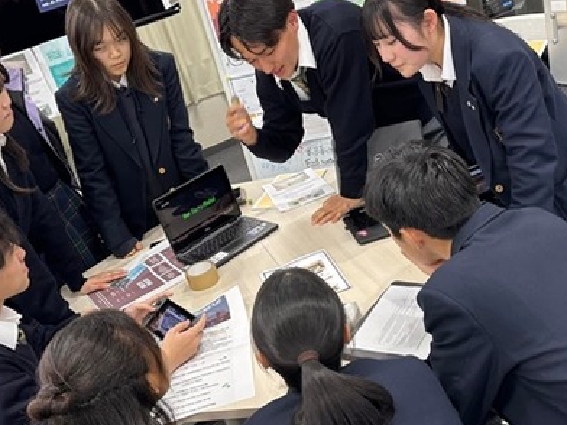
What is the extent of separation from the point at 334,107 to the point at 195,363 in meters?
0.90

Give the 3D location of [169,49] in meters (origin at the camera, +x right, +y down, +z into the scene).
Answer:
(-0.76, -1.08, 4.25)

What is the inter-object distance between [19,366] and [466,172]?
100cm

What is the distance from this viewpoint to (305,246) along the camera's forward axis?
1.88 metres

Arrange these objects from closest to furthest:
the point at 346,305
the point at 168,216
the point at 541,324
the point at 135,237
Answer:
the point at 541,324
the point at 346,305
the point at 168,216
the point at 135,237

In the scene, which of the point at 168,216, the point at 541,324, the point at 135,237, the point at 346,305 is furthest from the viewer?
the point at 135,237

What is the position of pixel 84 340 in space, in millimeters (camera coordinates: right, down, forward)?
(-324, 209, 1029)

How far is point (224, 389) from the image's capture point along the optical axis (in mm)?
1410

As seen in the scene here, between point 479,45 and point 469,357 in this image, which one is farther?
point 479,45

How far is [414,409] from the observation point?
0.99 meters

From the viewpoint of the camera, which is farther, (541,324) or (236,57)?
(236,57)

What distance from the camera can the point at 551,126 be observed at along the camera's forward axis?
1.64 meters

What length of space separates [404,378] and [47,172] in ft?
5.00

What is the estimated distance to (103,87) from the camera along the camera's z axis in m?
2.05

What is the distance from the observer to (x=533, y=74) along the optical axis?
1560 mm

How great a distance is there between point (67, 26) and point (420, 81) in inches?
43.5

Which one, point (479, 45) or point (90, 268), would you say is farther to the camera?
point (90, 268)

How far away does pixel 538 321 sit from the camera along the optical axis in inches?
41.3

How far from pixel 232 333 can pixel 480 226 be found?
698 mm

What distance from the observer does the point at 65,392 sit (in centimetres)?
96

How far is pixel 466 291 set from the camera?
3.50 feet

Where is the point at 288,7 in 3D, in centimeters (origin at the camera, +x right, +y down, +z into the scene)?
(1, -56, 176)

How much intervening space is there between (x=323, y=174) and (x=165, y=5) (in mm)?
1452
